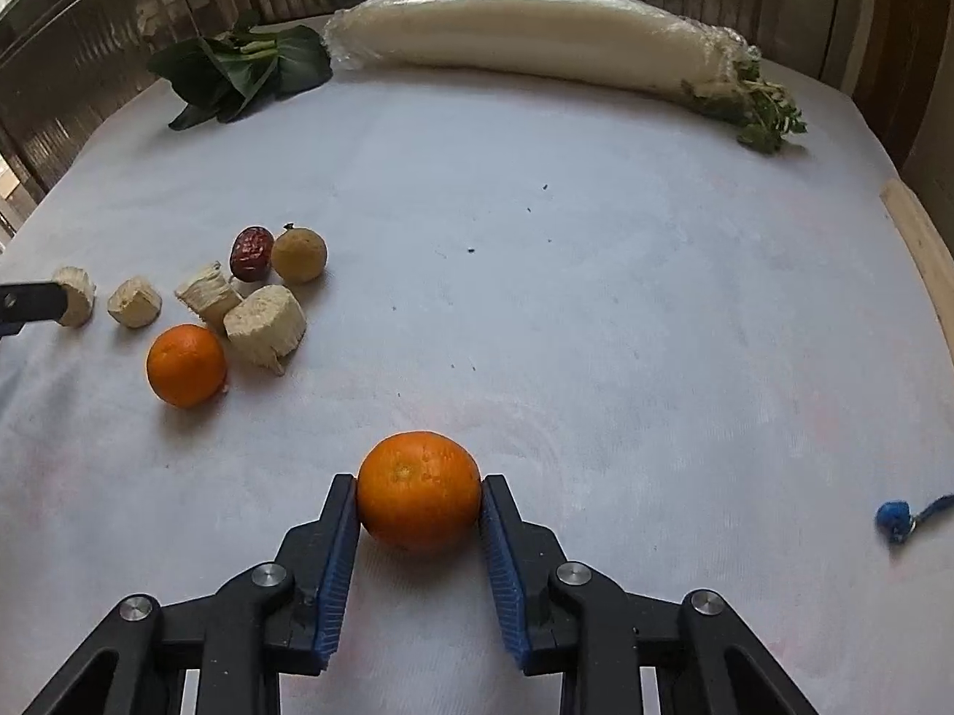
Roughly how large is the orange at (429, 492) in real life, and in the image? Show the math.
Actual size ≈ 3.1 cm
Edges: (357, 492), (480, 492)
Apparent size = 480 - 357 = 123 px
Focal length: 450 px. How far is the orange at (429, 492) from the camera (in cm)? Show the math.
Distance from the camera = focal length · actual size / apparent size = 450 · 3.1 / 123 = 11.3 cm
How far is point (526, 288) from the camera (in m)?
0.164
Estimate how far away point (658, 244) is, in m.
0.164
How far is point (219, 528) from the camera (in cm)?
13.7
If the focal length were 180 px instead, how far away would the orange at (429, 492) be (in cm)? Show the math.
Distance from the camera = focal length · actual size / apparent size = 180 · 3.1 / 123 = 4.5 cm
